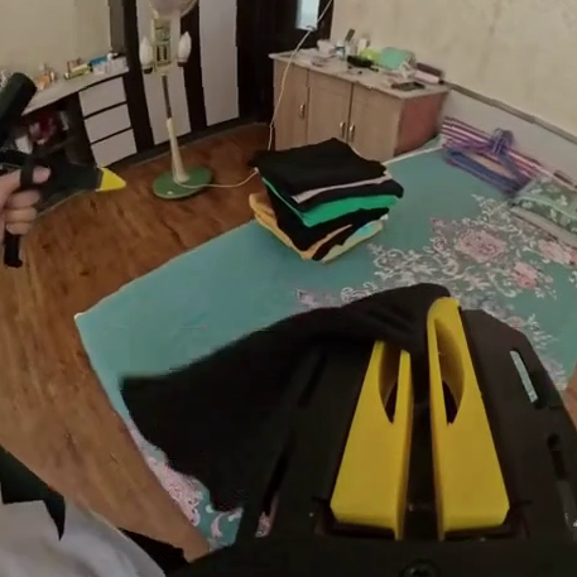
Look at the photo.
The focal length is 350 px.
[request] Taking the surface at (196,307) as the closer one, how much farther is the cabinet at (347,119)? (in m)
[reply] 0.95
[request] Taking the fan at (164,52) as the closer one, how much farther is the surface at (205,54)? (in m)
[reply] 0.80
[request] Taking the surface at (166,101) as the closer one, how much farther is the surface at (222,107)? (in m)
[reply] 0.93
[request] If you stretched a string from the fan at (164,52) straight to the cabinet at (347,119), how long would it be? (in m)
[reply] 1.47
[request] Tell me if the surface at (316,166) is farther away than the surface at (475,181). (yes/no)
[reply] No
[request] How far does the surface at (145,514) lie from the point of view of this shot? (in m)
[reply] 1.03
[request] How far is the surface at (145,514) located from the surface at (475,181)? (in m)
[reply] 2.12
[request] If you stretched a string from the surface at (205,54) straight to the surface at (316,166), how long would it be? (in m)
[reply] 2.84
